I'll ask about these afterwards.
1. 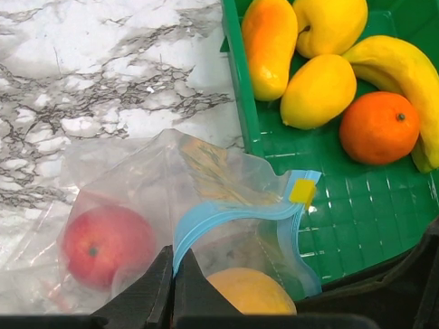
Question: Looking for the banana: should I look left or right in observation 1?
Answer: right

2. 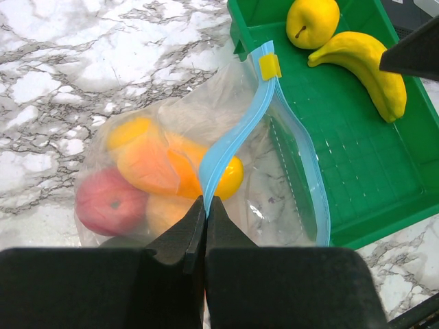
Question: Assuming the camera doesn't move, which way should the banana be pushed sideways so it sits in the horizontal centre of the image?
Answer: left

